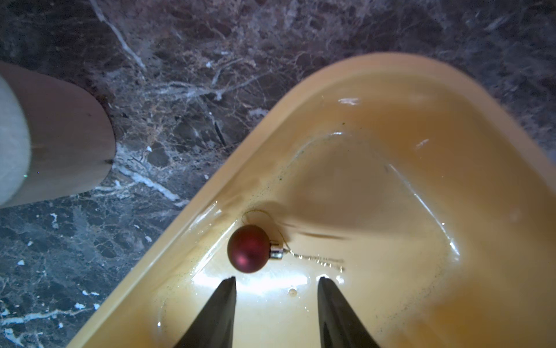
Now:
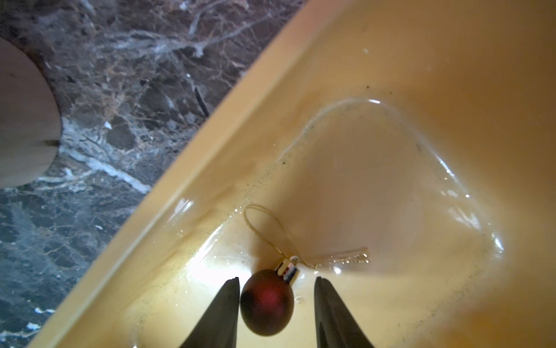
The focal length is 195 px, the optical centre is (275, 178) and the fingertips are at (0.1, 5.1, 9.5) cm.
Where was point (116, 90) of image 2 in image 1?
[157, 123]
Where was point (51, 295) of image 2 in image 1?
[96, 281]
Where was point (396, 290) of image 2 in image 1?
[373, 285]
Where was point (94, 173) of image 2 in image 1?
[136, 184]
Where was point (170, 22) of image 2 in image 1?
[198, 75]
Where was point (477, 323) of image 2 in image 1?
[441, 315]
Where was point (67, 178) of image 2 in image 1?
[116, 188]
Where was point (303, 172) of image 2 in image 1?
[296, 186]
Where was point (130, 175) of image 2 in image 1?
[163, 187]
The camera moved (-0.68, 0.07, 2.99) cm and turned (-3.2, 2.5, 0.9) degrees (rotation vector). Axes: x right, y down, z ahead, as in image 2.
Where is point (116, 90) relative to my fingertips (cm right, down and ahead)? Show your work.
In image 1: (157, 123)
Lens distortion: small
Without the rotation = (157, 123) rotated by (3.2, -2.5, -0.9) degrees = (142, 111)
Shift in x = 142 − 116 = 26 px
Pixels from centre = 142 − 275 = -133 px
Depth = (focal length × move right − pixels from centre × move ahead) ÷ shift = (195 × (-0.68) − (-133) × 2.99) ÷ 26 = (-132.6 − (-397.67)) ÷ 26 = 265.07 ÷ 26 = 10.2 cm
Right of the camera ≈ -8.3 cm
Down from the camera ≈ -4.3 cm
From the fingertips = (right, down, depth) − fingertips = (-8.3, -4.3, 10.2) − (0.1, 5.1, 9.5) = (-8.4, -9.4, 0.7) cm
Between the fingers? no
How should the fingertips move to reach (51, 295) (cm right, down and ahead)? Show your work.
In image 1: (96, 281)
Lens distortion: small
Without the rotation = (96, 281) rotated by (3.2, -2.5, -0.9) degrees = (87, 274)
Shift in x = 87 − 51 = 36 px
Pixels from centre = 87 − 275 = -188 px
Depth = (focal length × move right − pixels from centre × move ahead) ÷ shift = (195 × (-0.68) − (-188) × 2.99) ÷ 36 = (-132.6 − (-562.12)) ÷ 36 = 429.52 ÷ 36 = 11.9 cm
Right of the camera ≈ -13.7 cm
Down from the camera ≈ 6.7 cm
From the fingertips = (right, down, depth) − fingertips = (-13.7, 6.7, 11.9) − (0.1, 5.1, 9.5) = (-13.8, 1.6, 2.4) cm
Between the fingers? no
